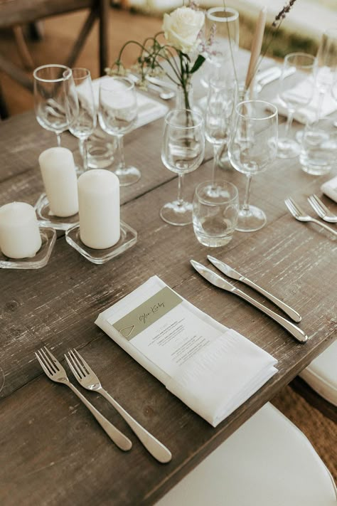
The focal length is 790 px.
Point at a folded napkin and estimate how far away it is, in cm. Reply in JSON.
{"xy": [190, 351], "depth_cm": 110.0}
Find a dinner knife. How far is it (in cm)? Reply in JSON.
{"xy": [249, 299], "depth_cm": 117.7}
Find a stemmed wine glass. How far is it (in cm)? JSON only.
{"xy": [252, 153], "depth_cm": 129.7}
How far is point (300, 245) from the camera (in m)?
1.287
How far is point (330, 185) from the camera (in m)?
1.385
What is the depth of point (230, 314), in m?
1.165
